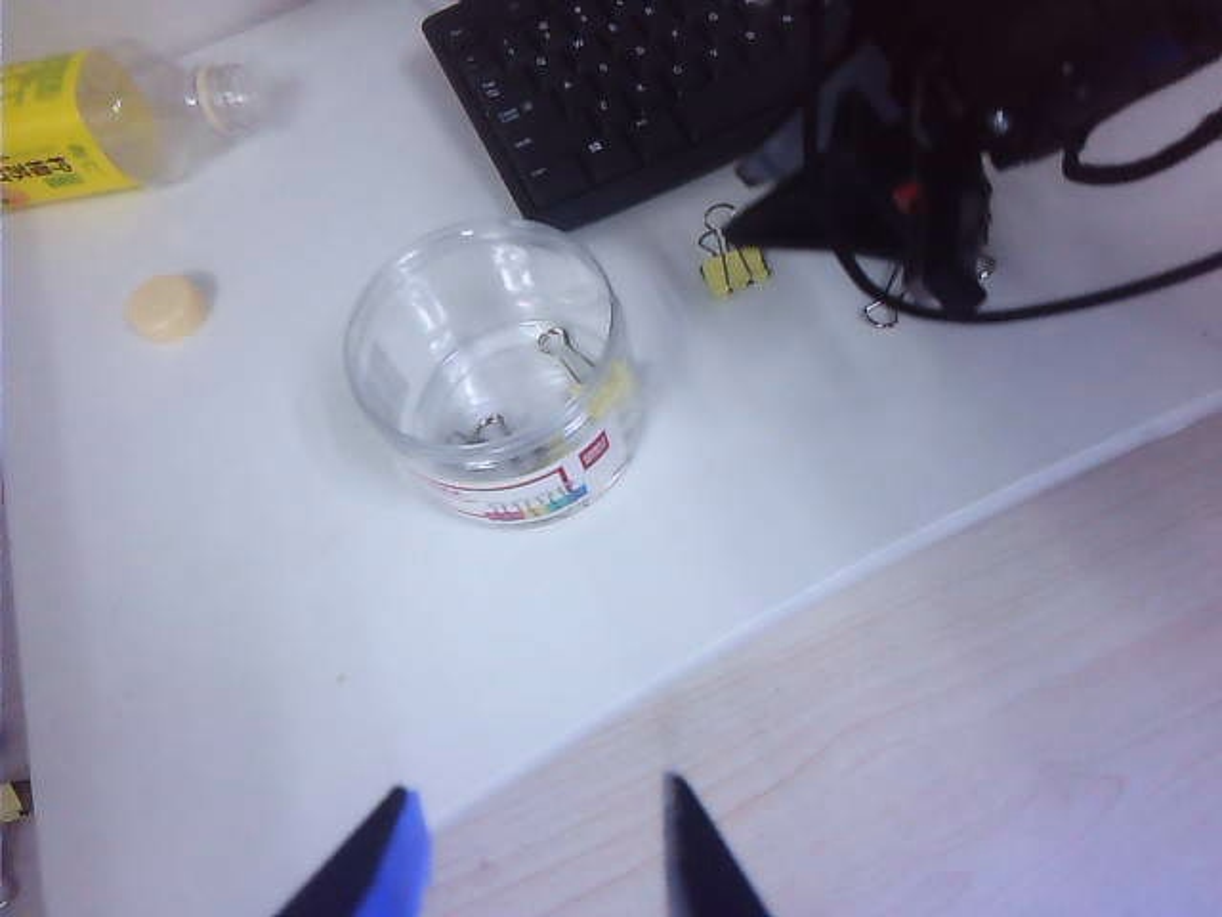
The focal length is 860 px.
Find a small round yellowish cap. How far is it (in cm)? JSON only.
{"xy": [165, 308], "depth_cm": 40.4}
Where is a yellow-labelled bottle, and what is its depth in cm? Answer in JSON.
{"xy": [86, 130], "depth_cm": 41.8}
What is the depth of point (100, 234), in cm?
45.1
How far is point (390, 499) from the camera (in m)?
0.355
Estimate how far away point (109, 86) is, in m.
0.423
